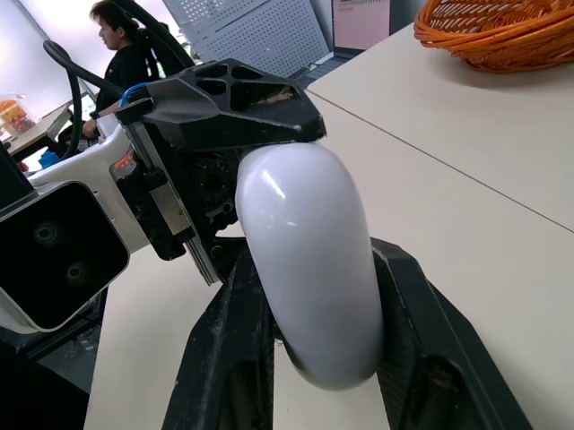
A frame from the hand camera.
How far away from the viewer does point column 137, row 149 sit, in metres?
0.127 m.
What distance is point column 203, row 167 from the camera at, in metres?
0.136 m.
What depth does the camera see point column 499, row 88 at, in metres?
0.389 m.
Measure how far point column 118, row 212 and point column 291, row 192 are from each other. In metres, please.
0.113 m.
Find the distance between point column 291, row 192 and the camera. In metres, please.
0.061 m.
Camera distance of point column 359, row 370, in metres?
0.066 m.
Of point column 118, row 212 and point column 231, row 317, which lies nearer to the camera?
Point column 231, row 317.
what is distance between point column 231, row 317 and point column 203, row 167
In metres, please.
0.085 m.
